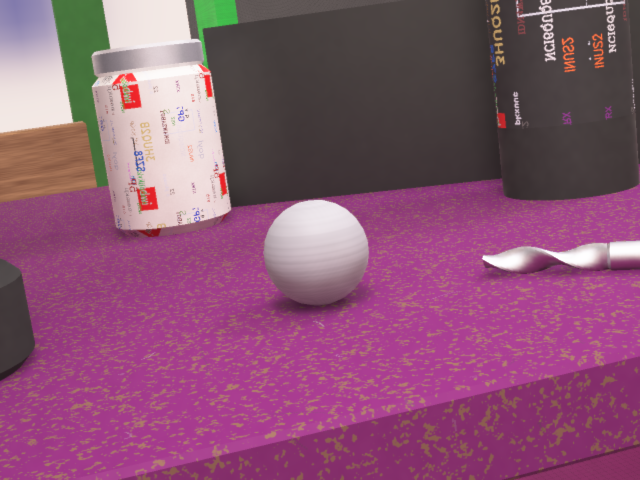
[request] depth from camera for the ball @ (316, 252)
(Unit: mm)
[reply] About 339 mm.
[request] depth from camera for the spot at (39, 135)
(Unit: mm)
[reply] About 2108 mm.
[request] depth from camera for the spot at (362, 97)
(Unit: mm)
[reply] About 615 mm.
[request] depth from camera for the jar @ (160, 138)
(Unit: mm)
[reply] About 547 mm.
